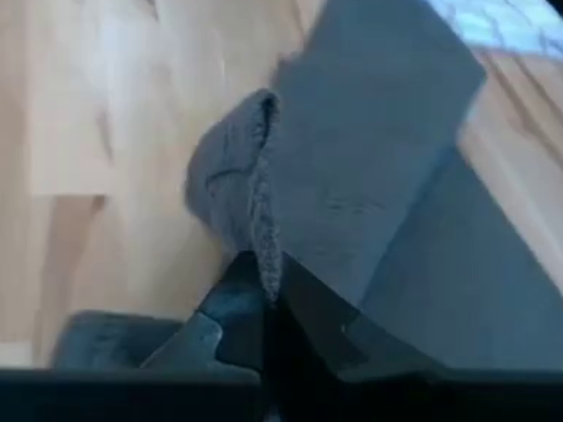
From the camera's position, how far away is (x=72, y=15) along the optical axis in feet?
0.994

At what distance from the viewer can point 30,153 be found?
0.236m

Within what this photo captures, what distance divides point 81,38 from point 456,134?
11.63 inches

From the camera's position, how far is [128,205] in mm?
245

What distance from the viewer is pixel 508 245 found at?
35.7 centimetres

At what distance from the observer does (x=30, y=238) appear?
213 mm

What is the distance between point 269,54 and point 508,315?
242 mm

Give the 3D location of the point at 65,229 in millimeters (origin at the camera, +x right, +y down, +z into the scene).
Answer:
(-106, 9, 223)

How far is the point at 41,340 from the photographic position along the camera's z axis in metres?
0.193

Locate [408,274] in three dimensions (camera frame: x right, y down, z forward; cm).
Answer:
(7.6, 3.9, 30.5)

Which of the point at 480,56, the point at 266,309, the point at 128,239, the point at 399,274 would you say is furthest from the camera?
the point at 480,56

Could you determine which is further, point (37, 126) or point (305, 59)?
point (305, 59)

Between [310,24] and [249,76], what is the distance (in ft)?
0.342

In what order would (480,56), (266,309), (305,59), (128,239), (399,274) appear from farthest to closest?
(480,56) → (305,59) → (399,274) → (128,239) → (266,309)

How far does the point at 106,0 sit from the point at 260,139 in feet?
0.926

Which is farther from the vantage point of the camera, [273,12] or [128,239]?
[273,12]

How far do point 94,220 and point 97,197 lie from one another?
0.014 m

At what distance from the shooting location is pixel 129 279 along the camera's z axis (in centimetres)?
22.5

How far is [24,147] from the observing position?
237mm

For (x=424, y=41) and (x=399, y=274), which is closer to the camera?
(x=399, y=274)

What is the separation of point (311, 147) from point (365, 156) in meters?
0.042

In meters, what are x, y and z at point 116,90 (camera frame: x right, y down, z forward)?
(-0.103, -0.075, 0.284)

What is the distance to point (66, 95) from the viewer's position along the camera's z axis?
26.6cm
